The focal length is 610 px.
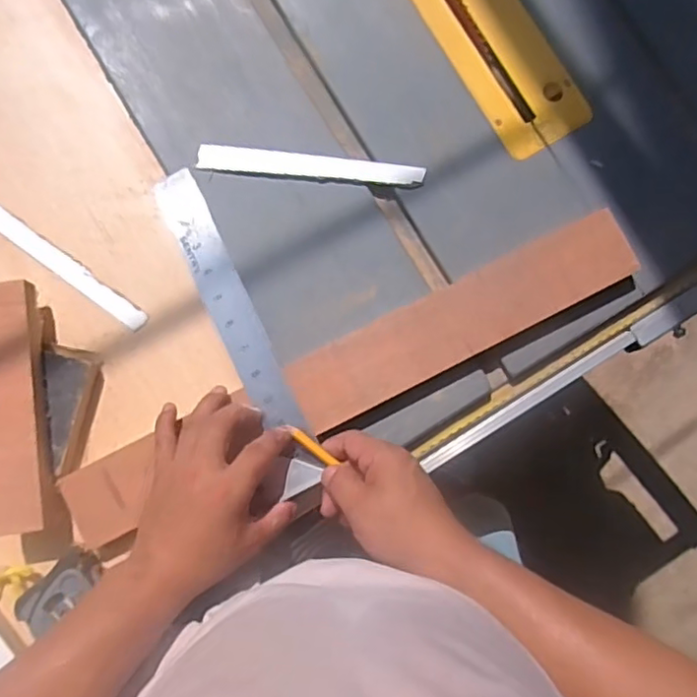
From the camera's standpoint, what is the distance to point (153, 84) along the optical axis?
57.8cm

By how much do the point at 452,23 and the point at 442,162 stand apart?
14.9 cm

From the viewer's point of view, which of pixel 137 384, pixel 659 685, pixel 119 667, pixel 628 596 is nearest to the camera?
pixel 659 685

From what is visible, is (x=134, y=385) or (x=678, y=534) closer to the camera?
(x=134, y=385)

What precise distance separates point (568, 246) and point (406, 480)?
0.889 ft

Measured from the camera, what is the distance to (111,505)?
51.4 cm

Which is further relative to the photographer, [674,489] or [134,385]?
[674,489]

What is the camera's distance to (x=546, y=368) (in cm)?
57.2

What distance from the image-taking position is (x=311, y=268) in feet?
1.840

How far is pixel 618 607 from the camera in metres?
1.261

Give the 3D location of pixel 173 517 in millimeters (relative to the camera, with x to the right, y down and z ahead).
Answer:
(-127, 123, 446)

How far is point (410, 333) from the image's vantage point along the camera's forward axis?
1.764ft

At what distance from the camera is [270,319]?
1.777ft

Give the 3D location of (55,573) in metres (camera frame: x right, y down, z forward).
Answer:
(-0.236, 0.182, 0.500)

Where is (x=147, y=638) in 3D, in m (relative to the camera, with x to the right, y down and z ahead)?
(-0.137, 0.197, 0.417)

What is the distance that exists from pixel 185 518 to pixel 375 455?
14.5 cm

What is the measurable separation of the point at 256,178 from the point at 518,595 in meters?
0.418

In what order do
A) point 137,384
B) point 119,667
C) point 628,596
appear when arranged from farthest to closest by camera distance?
point 628,596
point 137,384
point 119,667

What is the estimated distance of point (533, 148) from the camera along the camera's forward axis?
582mm

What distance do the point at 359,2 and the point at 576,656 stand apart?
0.604 meters

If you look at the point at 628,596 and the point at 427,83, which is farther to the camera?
the point at 628,596

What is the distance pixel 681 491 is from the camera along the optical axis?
132.3 centimetres

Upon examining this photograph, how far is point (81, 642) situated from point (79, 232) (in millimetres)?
345
